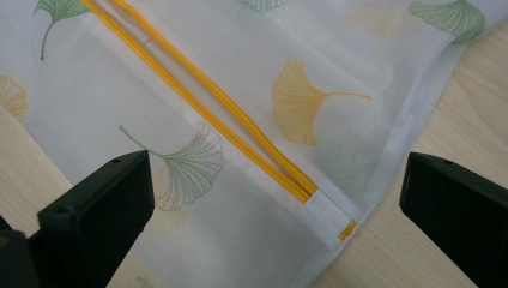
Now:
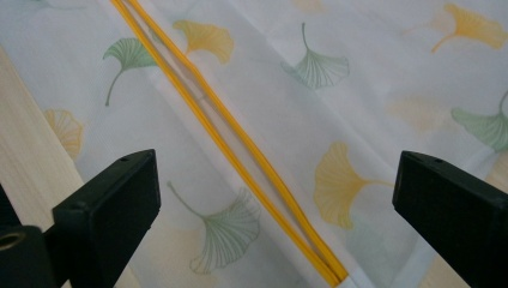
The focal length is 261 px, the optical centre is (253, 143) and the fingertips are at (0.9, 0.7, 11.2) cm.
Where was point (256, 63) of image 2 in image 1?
out of view
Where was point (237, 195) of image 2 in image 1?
[196, 130]
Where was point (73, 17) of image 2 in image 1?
out of view
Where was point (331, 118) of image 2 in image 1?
[284, 38]
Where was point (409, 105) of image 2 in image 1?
[365, 10]
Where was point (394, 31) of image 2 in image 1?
out of view
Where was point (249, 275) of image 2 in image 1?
[219, 205]
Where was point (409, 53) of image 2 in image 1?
out of view
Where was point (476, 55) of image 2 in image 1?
out of view
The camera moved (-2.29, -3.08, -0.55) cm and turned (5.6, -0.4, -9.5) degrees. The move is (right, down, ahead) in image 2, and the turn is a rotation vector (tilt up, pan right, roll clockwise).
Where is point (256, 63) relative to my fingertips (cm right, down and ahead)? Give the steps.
Match in image 1: out of view, so can't triangulate
Depth ≈ 19.8 cm
Right of the camera = (x - centre x) · depth / focal length = (256 - 253) · 19.8 / 261 = 0.2 cm
Down from the camera = (y - centre y) · depth / focal length = (63 - 143) · 19.8 / 261 = -6.1 cm
From the fingertips = (right, down, depth) - fingertips = (0.2, -6.1, 19.8) - (0.9, 0.7, 11.2) = (-0.7, -6.8, 8.6) cm
Between the fingers? no
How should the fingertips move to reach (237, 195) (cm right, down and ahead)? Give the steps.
Match in image 1: (196, 130)
Lens distortion: small
Without the rotation = (196, 130) rotated by (-5.6, 0.4, 9.5) degrees = (199, 146)
Disparity in y = 146 - 195 = -49 px
Pixels from centre = 146 - 143 = 3 px
Depth = (focal length · move down - pixels from centre · move ahead) / disparity = (261 · (-3.08) - 3 · (-0.55)) / (-49) = (-803.88 - (-1.65)) / (-49) = -802.23 / (-49) = 16.4 cm
Right of the camera = (x - centre x) · depth / focal length = (237 - 253) · 16.4 / 261 = -1.0 cm
Down from the camera = (y - centre y) · depth / focal length = (195 - 143) · 16.4 / 261 = 3.3 cm
From the fingertips = (right, down, depth) - fingertips = (-1.0, 3.3, 16.4) - (0.9, 0.7, 11.2) = (-1.9, 2.6, 5.2) cm
Between the fingers? no
